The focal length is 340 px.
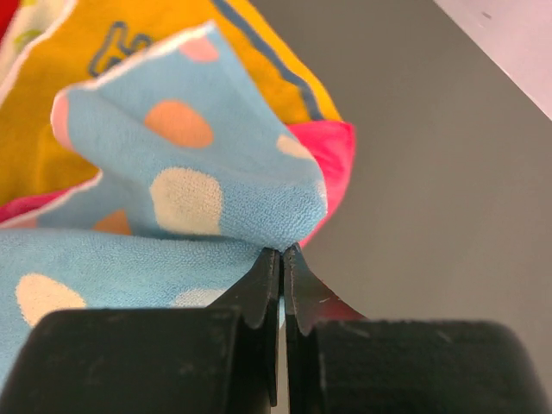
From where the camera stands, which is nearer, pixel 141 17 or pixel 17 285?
pixel 17 285

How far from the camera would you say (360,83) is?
0.426m

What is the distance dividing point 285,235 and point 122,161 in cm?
9.5

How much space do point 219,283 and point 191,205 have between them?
0.124ft

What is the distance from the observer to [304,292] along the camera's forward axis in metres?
0.090

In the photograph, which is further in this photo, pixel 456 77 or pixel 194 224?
pixel 456 77

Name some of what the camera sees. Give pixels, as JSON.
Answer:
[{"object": "yellow towel", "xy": [52, 108]}]

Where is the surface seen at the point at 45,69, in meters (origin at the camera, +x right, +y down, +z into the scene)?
(-0.189, -0.111, 0.268)

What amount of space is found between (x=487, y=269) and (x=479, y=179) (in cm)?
12.5

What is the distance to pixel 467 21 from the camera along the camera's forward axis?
465mm

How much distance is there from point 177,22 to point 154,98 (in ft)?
0.340

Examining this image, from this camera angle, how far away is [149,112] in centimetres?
19.2

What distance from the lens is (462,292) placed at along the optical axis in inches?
17.69

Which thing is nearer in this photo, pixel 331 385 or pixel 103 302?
pixel 331 385

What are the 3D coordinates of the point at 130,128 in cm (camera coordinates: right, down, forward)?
(-7.9, -4.1, 17.7)

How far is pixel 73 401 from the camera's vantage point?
29 mm

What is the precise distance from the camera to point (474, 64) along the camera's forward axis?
0.480 m

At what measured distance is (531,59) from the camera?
460 millimetres
